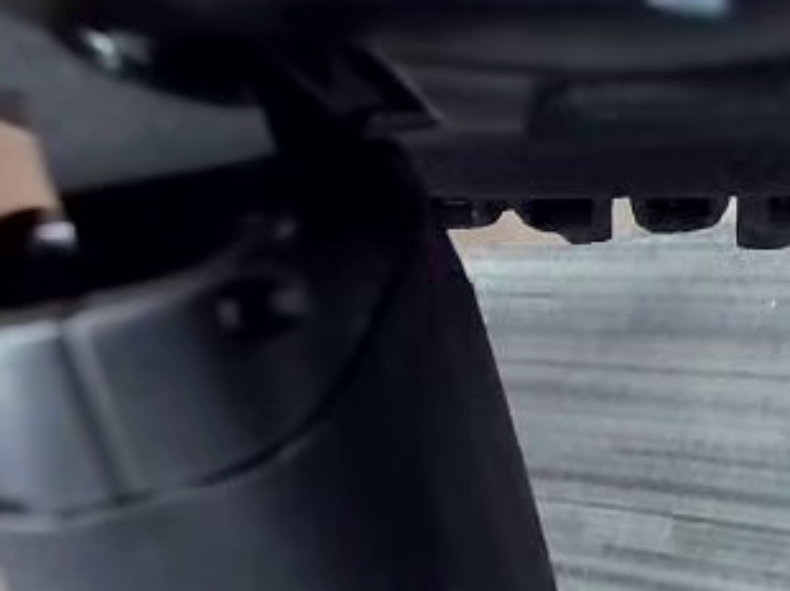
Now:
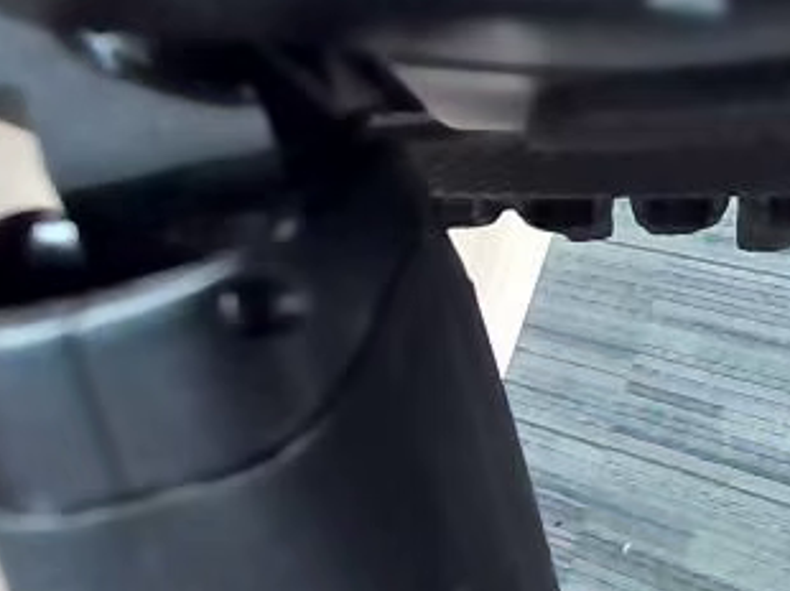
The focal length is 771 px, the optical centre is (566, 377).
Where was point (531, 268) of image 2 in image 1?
hidden
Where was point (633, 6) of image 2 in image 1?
on the gripper
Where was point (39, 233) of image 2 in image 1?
on the gripper
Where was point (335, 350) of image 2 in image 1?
on the gripper
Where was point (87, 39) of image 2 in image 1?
on the gripper
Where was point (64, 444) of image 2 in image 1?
on the gripper
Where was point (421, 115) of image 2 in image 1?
on the gripper
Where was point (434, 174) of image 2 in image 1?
on the gripper
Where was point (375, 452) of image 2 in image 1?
on the gripper
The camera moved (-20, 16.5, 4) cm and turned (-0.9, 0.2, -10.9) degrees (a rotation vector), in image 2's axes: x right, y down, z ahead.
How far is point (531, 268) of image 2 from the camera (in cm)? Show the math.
Same point in image 1: hidden, so can't triangulate
Depth by eye: about 72.7 cm
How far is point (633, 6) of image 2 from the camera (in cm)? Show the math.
Same point in image 1: it moves with the camera, so can't triangulate
Depth by eye: about 5.2 cm
